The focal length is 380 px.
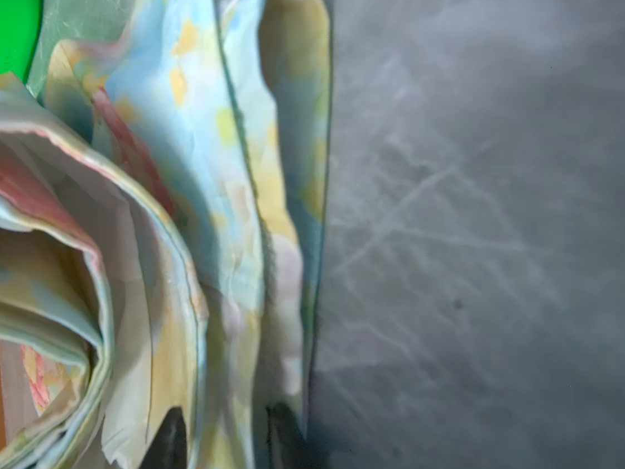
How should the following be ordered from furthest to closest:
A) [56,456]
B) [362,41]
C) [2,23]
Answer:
[2,23] → [56,456] → [362,41]

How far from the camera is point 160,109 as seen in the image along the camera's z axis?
0.091 metres

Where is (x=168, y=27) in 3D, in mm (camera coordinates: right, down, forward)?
(-35, -48, 85)

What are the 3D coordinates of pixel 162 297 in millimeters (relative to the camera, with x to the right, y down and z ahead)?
(-42, 17, 101)

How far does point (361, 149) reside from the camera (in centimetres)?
8.1

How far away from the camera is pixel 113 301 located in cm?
10.6

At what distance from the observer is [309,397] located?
0.314 ft

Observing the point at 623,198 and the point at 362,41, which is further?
the point at 362,41

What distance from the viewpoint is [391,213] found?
0.258ft

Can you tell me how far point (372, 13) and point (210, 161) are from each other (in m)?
0.045

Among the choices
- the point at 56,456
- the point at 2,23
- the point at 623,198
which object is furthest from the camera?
the point at 2,23

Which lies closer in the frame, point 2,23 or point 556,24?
point 556,24

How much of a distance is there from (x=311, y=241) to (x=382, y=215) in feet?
0.058

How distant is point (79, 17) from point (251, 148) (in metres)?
0.186

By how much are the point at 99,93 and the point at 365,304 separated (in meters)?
0.093

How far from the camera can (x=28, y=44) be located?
24.2 centimetres

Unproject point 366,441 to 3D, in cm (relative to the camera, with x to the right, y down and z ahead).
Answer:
(1.0, 4.1, 8.7)

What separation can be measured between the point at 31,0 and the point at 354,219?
0.969ft

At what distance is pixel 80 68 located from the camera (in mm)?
105

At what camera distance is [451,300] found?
0.073m

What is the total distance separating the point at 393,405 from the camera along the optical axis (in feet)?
0.269

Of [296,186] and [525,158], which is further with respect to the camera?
[296,186]

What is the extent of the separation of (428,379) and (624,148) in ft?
0.145
